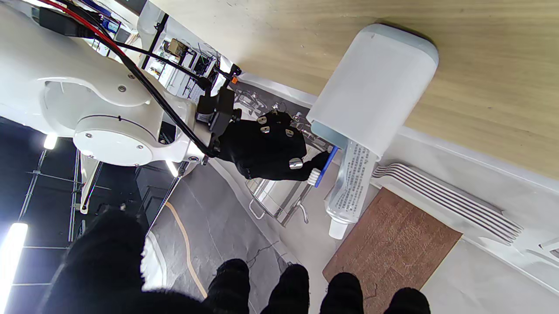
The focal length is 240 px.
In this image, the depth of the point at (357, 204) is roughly 23.2 cm.
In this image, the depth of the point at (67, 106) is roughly 23.4 cm.
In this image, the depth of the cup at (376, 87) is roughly 23.3 cm.
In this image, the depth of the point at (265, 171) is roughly 34.8 cm.
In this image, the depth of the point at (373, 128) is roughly 22.8 cm.
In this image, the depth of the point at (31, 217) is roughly 335.0 cm.
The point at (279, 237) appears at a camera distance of 70.9 cm.
